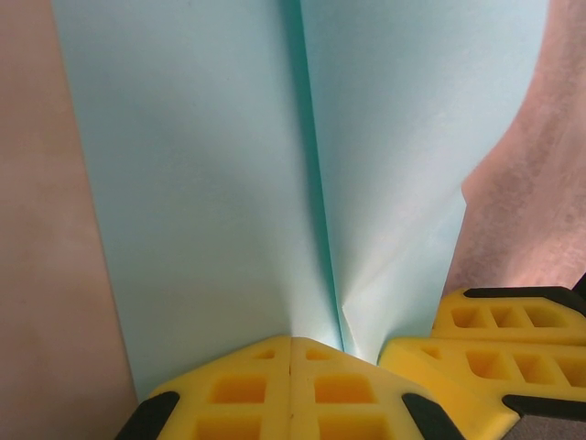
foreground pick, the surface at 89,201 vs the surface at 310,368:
The surface at 89,201
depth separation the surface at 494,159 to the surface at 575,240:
0.122 m
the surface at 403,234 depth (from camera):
0.092 m
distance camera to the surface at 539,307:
0.100 m
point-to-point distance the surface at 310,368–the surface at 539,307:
0.072 m
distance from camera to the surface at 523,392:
0.077 m
